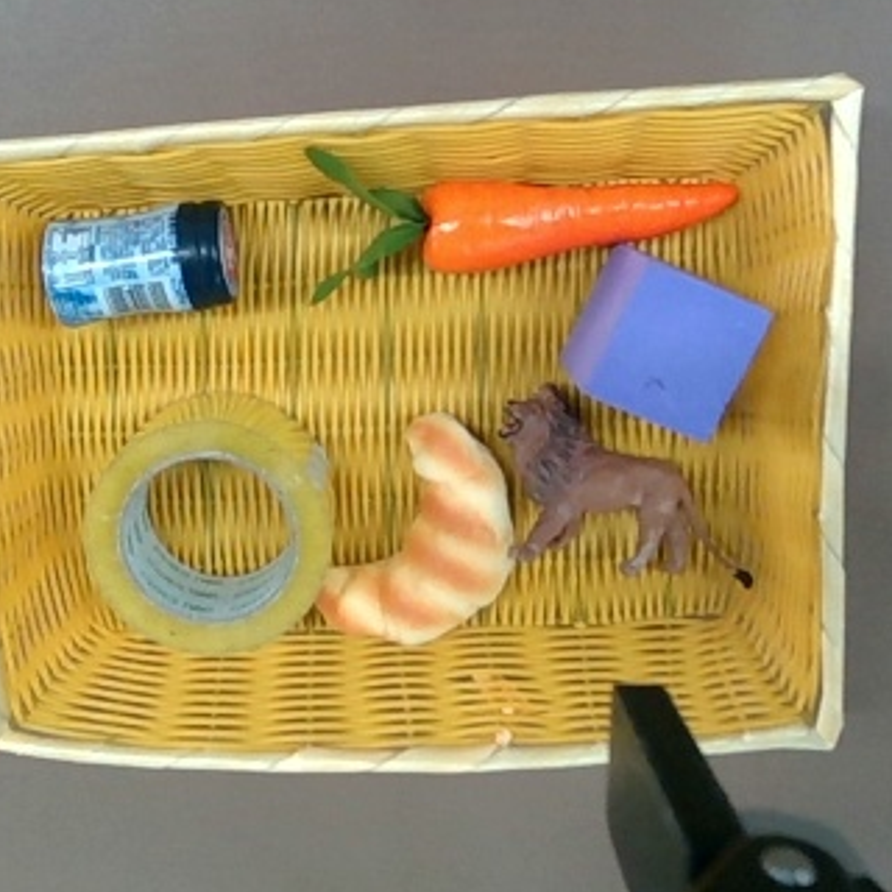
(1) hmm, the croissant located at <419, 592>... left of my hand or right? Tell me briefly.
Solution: The croissant located at <419, 592> lies to the gripper's right.
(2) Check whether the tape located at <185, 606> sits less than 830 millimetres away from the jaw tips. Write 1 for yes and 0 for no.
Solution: 1
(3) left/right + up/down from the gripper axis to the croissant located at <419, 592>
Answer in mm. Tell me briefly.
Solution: It's 35 millimetres right and 107 millimetres down.
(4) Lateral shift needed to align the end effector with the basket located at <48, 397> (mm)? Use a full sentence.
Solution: The TCP must translate sideways to align with the basket located at <48, 397>, by 144 millimetres left.
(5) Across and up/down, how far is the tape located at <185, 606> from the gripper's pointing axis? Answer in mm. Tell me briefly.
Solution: It's 73 millimetres left and 110 millimetres down.
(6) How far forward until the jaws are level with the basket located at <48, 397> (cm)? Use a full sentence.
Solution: The forward offset of the basket located at <48, 397> from the gripper's fingertips along the gripper's axis is 36.1 centimetres.
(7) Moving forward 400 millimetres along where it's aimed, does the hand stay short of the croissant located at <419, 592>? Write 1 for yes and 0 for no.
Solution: 0
